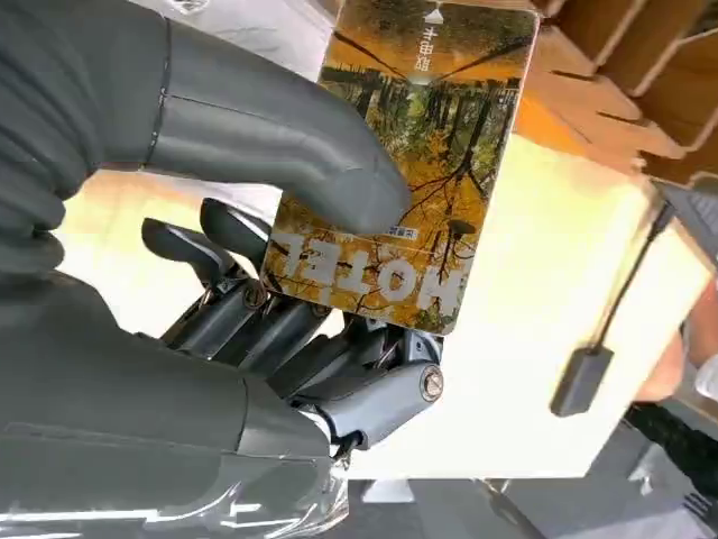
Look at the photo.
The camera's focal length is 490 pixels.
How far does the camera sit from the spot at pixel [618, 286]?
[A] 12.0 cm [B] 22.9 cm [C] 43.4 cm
[C]
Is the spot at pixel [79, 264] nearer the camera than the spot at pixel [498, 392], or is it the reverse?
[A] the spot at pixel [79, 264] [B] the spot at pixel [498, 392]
[A]
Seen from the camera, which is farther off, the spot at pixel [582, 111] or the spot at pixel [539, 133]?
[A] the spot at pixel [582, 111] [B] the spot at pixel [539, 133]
[B]
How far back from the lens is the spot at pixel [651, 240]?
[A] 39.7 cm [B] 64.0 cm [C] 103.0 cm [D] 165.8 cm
[A]
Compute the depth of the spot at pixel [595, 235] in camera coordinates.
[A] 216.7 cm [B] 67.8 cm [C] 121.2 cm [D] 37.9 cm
[D]
